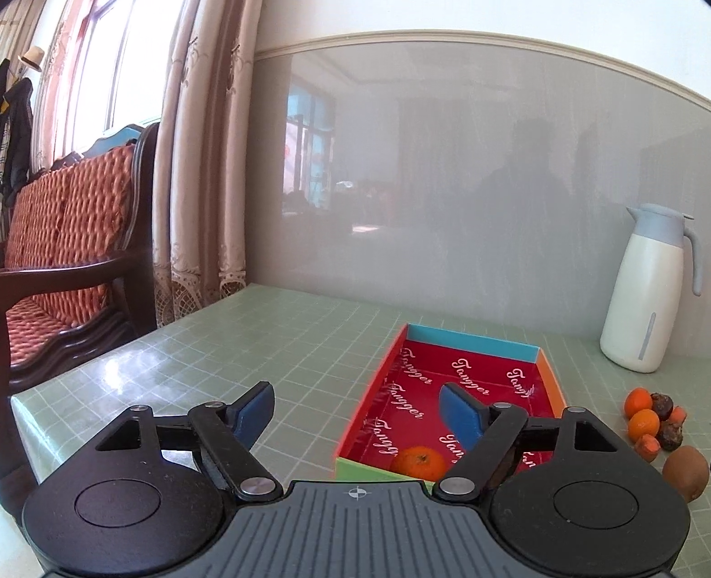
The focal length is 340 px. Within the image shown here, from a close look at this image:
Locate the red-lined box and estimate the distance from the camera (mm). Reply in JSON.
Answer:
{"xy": [476, 351], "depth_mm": 373}

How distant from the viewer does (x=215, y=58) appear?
1.819ft

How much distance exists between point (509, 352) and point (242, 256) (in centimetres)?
55.7

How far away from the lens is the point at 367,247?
0.649 m

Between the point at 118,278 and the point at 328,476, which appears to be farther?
the point at 118,278

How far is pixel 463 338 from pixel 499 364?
5.4 centimetres

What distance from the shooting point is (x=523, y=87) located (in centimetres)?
47.9

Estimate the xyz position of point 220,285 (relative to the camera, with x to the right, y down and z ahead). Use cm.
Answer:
(-29.4, -1.0, 69.8)

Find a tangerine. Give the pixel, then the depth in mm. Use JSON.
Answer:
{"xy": [418, 460], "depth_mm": 204}

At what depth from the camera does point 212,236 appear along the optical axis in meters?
0.680

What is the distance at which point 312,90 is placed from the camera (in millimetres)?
618

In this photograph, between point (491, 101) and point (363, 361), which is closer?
point (363, 361)

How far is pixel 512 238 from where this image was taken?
0.551m

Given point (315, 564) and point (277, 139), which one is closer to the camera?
point (315, 564)

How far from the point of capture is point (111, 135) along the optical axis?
771 millimetres

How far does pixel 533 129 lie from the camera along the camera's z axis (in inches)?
19.41

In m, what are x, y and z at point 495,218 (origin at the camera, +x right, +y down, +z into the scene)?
(0.246, -0.126, 0.555)

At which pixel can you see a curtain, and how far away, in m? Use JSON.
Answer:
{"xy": [204, 174], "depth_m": 0.624}

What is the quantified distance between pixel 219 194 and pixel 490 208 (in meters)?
0.539

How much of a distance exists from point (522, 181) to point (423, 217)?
196 mm
